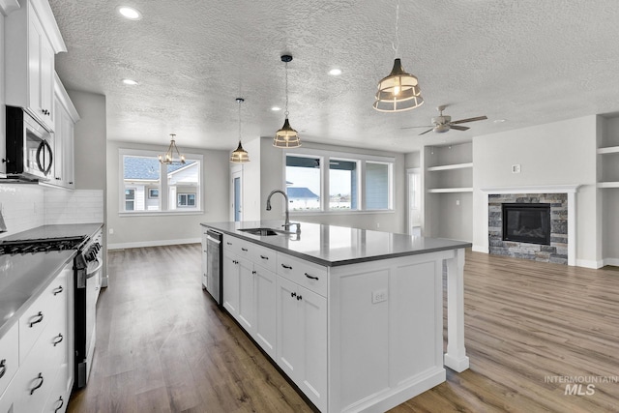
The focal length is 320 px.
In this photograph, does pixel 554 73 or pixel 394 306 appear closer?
pixel 394 306

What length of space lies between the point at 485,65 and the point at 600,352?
115 inches

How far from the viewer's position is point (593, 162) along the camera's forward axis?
5488mm

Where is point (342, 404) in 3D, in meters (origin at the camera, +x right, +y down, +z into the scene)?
(0.18, 1.07, 1.73)

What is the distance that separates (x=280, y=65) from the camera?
3.51m

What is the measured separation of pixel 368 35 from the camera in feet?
9.46

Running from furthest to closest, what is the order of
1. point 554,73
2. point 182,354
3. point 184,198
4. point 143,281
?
point 184,198, point 143,281, point 554,73, point 182,354

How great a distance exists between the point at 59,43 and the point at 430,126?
576 centimetres

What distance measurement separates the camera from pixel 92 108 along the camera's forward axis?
4.40 meters

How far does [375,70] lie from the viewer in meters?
3.66

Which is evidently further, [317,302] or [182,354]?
[182,354]

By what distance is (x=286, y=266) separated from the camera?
2.08 meters

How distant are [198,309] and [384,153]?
7508 millimetres

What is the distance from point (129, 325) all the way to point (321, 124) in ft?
15.2

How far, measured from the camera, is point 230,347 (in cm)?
267

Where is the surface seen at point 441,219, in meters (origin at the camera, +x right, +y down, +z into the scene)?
(3.73, 0.36, 9.05)

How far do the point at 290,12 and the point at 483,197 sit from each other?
20.7 feet

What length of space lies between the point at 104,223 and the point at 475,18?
498cm

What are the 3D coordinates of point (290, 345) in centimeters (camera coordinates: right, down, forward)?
(-12, 90, 208)

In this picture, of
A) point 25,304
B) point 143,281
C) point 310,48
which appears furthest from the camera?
point 143,281

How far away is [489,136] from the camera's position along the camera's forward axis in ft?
23.1

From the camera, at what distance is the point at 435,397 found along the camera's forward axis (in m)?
1.99

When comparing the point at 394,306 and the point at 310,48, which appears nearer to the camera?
the point at 394,306
